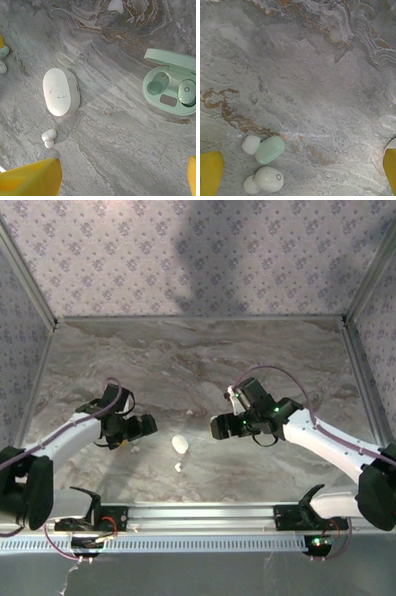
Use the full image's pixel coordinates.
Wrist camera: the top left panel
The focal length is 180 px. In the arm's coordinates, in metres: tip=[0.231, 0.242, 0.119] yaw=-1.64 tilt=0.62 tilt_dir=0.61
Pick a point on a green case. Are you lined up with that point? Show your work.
Green case: at (174, 87)
Spot straight below the gripper: (163, 134)
Gap right in the image ≈ 0.016 m
Gap up in the image ≈ 0.047 m
Image right, in the arm's axes = (cos(yaw), sin(yaw)) = (cos(-1.64), sin(-1.64)) = (-0.069, -0.998)
Image up, in the arm's axes = (-sin(yaw), cos(yaw)) = (0.998, -0.069)
Move = gap right × image right + gap up × image up = 0.016 × (-0.069, -0.998) + 0.047 × (0.998, -0.069) = (0.046, -0.019) m
Target = tip + move = (0.231, 0.242) + (0.046, -0.019) = (0.277, 0.223) m
Length of the move = √(0.046² + (-0.019)²) = 0.050 m
Lined up (within 0.02 m)? 0.050 ≥ 0.02, so no
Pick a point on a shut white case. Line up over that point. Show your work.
Shut white case: at (60, 92)
Spot straight below the gripper: (163, 134)
Gap right in the image ≈ -0.113 m
Gap up in the image ≈ 0.048 m
Image right, in the arm's axes = (cos(yaw), sin(yaw)) = (cos(-1.64), sin(-1.64)) = (-0.069, -0.998)
Image up, in the arm's axes = (-sin(yaw), cos(yaw)) = (0.998, -0.069)
Move = gap right × image right + gap up × image up = -0.113 × (-0.069, -0.998) + 0.048 × (0.998, -0.069) = (0.056, 0.109) m
Target = tip + move = (0.231, 0.242) + (0.056, 0.109) = (0.287, 0.351) m
Length of the move = √(0.056² + 0.109²) = 0.123 m
Lined up to begin with (within 0.02 m)? 0.123 ≥ 0.02, so no
